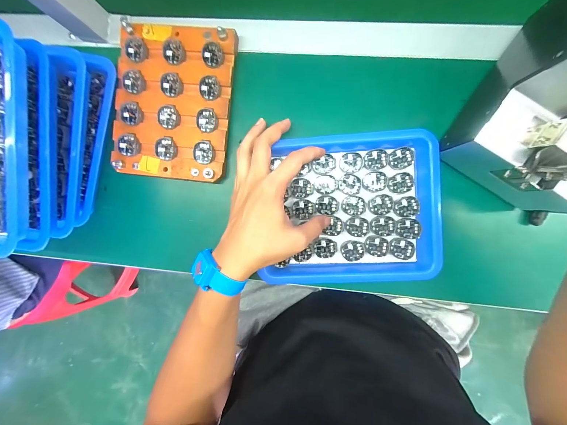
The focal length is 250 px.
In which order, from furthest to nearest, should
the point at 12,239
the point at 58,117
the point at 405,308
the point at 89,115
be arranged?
1. the point at 405,308
2. the point at 89,115
3. the point at 58,117
4. the point at 12,239

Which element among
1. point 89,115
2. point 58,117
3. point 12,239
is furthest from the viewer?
point 89,115

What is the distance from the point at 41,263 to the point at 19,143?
519 mm

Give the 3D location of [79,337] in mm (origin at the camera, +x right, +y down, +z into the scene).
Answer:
(-1056, 651, 1303)

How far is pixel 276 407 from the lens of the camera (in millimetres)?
245

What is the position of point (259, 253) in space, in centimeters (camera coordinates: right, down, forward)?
(-2.3, 4.1, 24.5)

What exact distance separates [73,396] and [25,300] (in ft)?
3.581

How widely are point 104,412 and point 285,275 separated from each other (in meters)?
1.624

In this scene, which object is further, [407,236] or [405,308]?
[405,308]

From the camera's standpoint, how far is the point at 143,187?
1.467ft

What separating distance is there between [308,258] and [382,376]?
0.459 feet

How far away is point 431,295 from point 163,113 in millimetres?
419

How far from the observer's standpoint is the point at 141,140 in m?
0.321

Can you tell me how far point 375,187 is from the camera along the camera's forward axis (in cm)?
30.0

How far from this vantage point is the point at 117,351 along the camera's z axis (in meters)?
1.243

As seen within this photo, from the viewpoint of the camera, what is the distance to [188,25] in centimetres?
31.5

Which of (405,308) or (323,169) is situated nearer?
(323,169)

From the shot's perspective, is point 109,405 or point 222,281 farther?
point 109,405

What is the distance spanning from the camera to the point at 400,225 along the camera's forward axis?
299mm

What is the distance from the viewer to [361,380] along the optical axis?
0.824 ft

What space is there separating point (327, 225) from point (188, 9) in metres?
0.599

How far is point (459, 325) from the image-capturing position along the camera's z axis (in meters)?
0.416

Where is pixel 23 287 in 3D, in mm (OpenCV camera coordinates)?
(-589, 171, 571)
